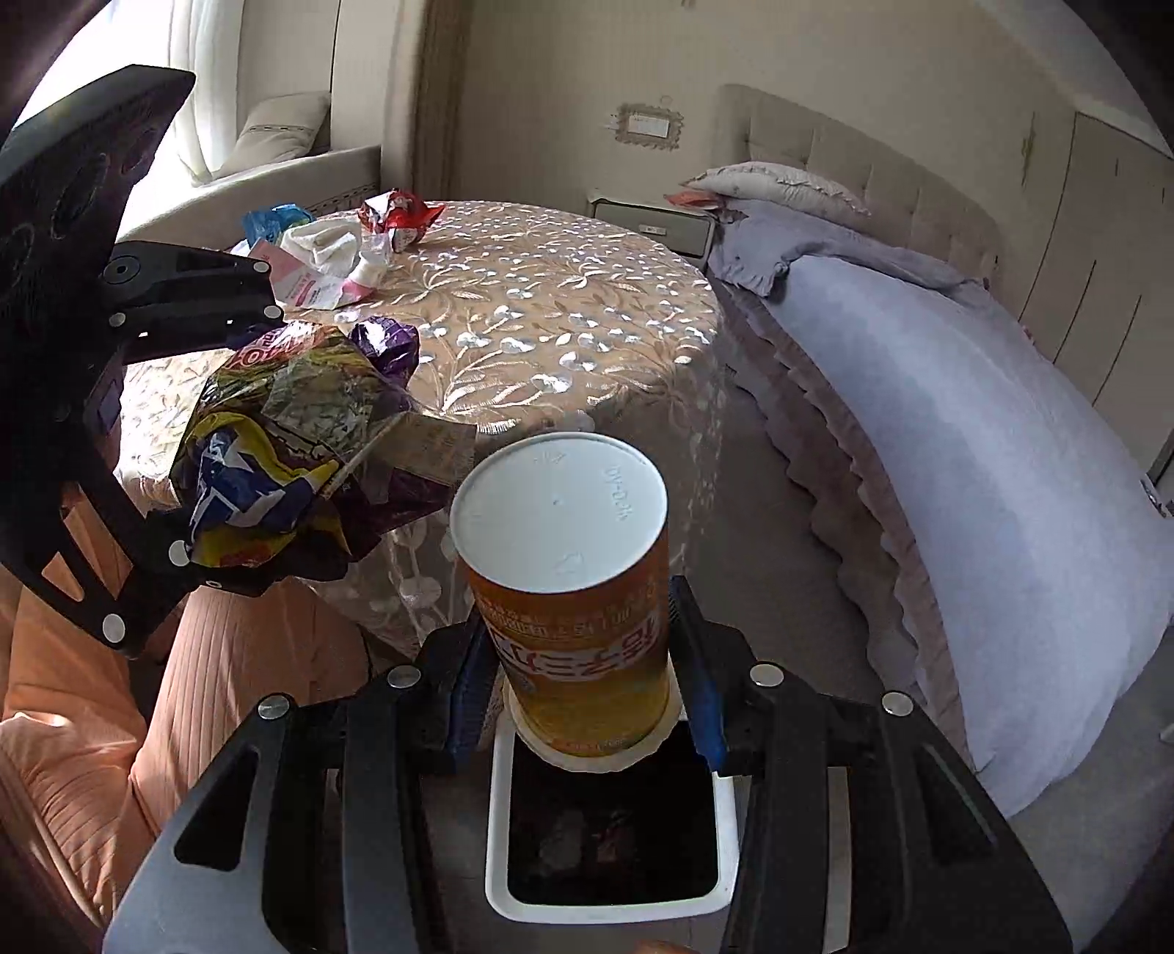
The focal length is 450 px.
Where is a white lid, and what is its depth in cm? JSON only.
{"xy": [560, 511], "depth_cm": 7.2}
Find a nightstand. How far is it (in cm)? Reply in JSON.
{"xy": [682, 230], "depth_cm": 149.9}
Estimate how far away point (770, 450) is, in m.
1.159
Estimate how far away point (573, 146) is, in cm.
151.2
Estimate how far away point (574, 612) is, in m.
0.066
